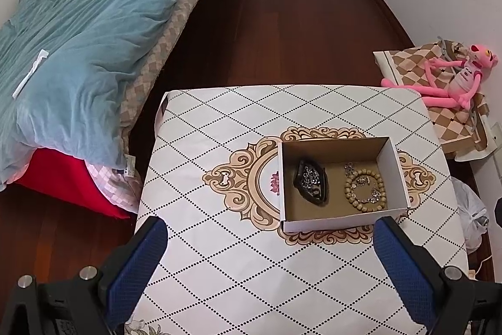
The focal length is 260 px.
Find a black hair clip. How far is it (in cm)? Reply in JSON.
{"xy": [309, 177], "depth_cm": 41.0}
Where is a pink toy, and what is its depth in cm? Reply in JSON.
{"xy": [464, 85], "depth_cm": 68.3}
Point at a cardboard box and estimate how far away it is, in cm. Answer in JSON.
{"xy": [372, 158], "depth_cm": 42.7}
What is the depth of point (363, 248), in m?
0.35
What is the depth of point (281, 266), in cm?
35.0
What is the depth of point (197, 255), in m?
0.36
